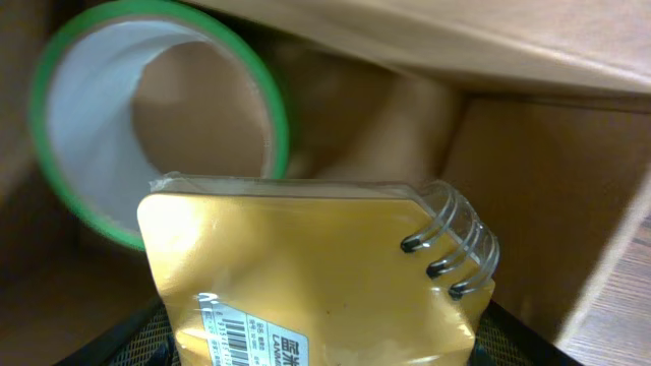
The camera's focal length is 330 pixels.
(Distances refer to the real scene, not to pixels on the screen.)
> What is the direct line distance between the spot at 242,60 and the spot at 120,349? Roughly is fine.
9 centimeters
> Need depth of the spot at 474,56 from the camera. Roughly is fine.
8 centimeters
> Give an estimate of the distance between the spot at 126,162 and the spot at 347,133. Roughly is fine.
11 centimeters
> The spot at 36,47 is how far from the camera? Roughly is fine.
13 centimeters
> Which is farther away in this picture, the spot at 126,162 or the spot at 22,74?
The spot at 126,162
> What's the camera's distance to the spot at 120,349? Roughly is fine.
6 centimeters
